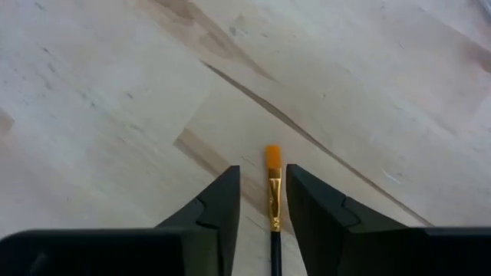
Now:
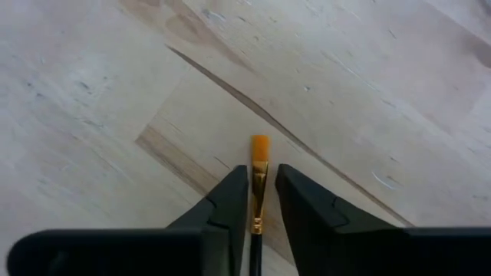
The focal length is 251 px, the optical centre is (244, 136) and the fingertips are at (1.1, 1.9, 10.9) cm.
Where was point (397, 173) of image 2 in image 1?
[406, 170]
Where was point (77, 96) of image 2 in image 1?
[123, 104]
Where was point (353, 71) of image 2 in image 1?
[364, 79]
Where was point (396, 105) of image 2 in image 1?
[404, 109]
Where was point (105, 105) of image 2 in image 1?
[147, 112]
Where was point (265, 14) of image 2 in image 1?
[286, 31]
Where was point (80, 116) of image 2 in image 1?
[127, 121]
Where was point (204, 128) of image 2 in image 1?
[232, 132]
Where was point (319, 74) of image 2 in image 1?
[334, 83]
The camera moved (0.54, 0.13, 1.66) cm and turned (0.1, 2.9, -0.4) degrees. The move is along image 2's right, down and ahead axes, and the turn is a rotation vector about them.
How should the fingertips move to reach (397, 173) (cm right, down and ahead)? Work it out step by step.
In image 1: (406, 170)
Lens distortion: small, but the point shifts too little to triangulate reliably
Depth ≈ 11.1 cm
Right of the camera = (x - centre x) * depth / focal length = (397 - 244) * 11.1 / 251 = 6.8 cm
Down from the camera = (y - centre y) * depth / focal length = (173 - 136) * 11.1 / 251 = 1.6 cm
Offset = (right, down, depth) - fingertips = (6.8, 1.6, 11.1) - (1.1, 1.9, 10.9) = (5.7, -0.3, 0.2) cm
Is that point where the fingertips would close? no
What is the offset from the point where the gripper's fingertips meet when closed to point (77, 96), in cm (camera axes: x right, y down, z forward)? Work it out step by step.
In image 1: (123, 104)
Lens distortion: small
Without the rotation = (123, 104) rotated by (-0.1, -2.9, 0.4) degrees = (107, 103)
Parallax in x = 107 - 77 = 30 px
Pixels from centre = 107 - 244 = -137 px
Depth = (focal length * move right - pixels from centre * move ahead) / parallax = (251 * 0.54 - (-137) * 1.66) / 30 = (135.54 - (-227.42)) / 30 = 362.96 / 30 = 12.1 cm
Right of the camera ≈ -8.2 cm
Down from the camera ≈ -2.0 cm
Offset = (right, down, depth) - fingertips = (-8.2, -2.0, 12.1) - (1.1, 1.9, 10.9) = (-9.3, -3.9, 1.2) cm
Is that point where the fingertips would close? no
